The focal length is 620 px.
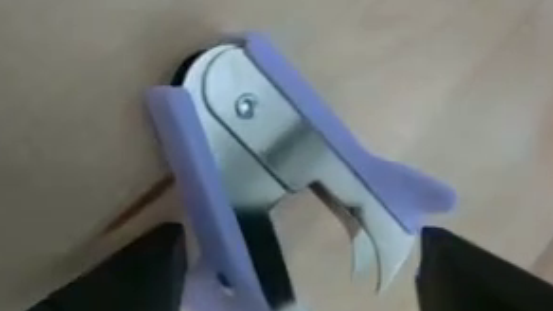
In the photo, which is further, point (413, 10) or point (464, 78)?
point (464, 78)

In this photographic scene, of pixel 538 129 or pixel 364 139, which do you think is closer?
pixel 364 139

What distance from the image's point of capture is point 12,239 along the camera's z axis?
0.09 m

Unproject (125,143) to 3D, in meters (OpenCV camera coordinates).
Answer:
(-0.024, -0.002, 0.096)

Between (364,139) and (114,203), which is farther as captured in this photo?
(364,139)

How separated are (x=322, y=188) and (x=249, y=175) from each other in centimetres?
1.5

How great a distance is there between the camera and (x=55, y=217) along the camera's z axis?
0.09 m

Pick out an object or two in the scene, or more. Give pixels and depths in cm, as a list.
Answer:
- staple remover [279, 194]: 10.2 cm

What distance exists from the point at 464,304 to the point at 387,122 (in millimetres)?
59

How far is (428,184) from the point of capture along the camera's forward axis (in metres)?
0.12

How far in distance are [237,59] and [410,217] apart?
4.5cm

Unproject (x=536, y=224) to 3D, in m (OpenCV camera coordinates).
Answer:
(0.088, 0.023, 0.215)

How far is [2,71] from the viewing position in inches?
3.12

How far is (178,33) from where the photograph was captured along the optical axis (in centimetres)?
9.6

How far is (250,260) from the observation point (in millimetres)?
102

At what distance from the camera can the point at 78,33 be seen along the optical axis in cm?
8.5

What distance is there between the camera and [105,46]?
88 mm

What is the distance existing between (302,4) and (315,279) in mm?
62
